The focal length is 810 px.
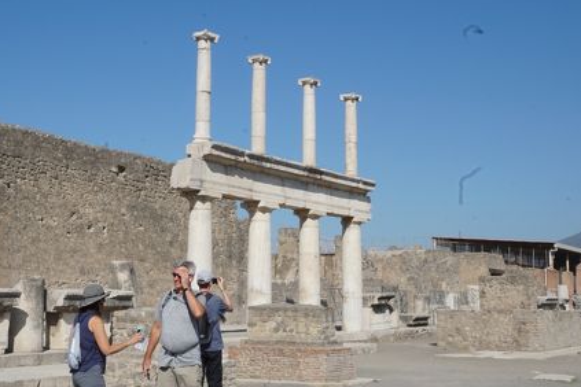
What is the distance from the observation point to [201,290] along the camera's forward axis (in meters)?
7.58

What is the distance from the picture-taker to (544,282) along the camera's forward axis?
43130mm

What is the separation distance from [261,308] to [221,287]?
15.1ft

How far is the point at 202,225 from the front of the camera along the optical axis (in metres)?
17.8

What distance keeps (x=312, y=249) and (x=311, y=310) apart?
381 inches

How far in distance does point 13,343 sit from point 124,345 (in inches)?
303

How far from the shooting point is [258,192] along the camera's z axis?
19.5 metres

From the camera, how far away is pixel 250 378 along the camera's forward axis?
12.2m

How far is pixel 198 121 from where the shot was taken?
17.8 metres

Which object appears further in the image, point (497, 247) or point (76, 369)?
point (497, 247)

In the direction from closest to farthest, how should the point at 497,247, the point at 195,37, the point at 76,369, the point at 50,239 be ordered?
1. the point at 76,369
2. the point at 195,37
3. the point at 50,239
4. the point at 497,247

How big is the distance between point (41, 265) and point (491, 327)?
37.6ft

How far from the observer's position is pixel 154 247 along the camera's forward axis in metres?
25.4

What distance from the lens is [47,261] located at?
69.6 ft

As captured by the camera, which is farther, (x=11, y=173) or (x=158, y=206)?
(x=158, y=206)

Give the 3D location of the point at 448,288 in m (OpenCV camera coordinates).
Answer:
(8.12, 4.92, 42.28)

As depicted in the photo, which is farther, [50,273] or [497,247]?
[497,247]

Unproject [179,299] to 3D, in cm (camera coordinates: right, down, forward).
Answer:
(-83, 79, 599)

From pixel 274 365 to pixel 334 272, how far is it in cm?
2867

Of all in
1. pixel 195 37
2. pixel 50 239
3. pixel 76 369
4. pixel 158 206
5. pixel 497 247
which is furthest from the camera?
pixel 497 247

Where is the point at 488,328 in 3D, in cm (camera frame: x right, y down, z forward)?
(470, 322, 1956)

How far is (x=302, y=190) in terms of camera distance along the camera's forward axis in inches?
837

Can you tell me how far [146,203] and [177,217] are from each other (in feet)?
5.70
